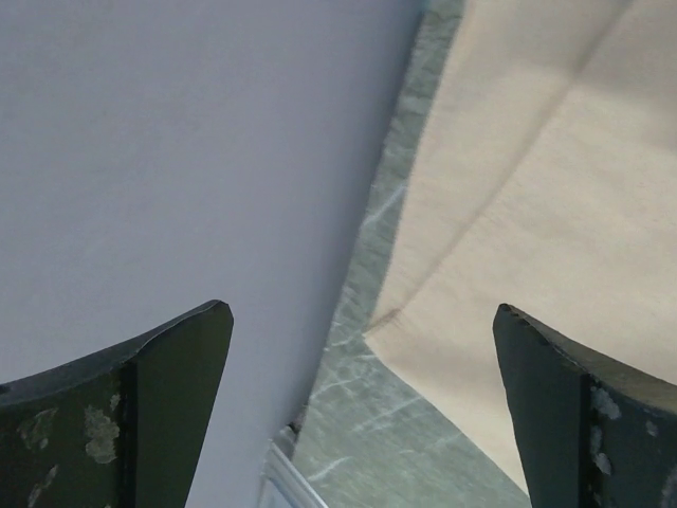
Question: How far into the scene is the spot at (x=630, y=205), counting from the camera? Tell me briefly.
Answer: In this image, the depth of the spot at (x=630, y=205) is roughly 0.205 m.

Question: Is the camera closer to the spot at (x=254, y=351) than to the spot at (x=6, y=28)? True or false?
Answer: false

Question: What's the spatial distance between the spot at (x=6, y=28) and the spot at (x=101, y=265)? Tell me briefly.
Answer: The Euclidean distance from the spot at (x=6, y=28) to the spot at (x=101, y=265) measures 0.115 m.

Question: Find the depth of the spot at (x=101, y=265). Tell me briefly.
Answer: In camera coordinates, the spot at (x=101, y=265) has a depth of 0.245 m.

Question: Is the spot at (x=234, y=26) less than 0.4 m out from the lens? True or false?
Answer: true

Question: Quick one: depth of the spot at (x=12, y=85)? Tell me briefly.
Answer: The distance from the camera to the spot at (x=12, y=85) is 0.176 m.

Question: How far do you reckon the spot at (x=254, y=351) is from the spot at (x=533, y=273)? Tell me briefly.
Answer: The Euclidean distance from the spot at (x=254, y=351) to the spot at (x=533, y=273) measures 0.245 m.

